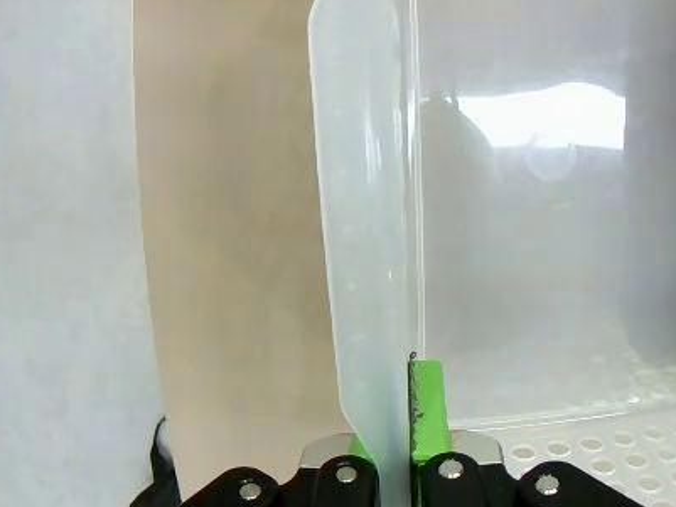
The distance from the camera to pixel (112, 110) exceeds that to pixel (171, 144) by 0.853 m.
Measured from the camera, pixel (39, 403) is 1.288 m away.
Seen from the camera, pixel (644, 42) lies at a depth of 0.161 m.
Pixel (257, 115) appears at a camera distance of 0.179 m.
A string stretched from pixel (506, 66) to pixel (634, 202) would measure 0.060 m.
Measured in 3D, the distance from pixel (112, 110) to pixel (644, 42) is 1.029 m.
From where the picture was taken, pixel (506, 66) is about 0.167 m away.
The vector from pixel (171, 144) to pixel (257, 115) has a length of 0.029 m.
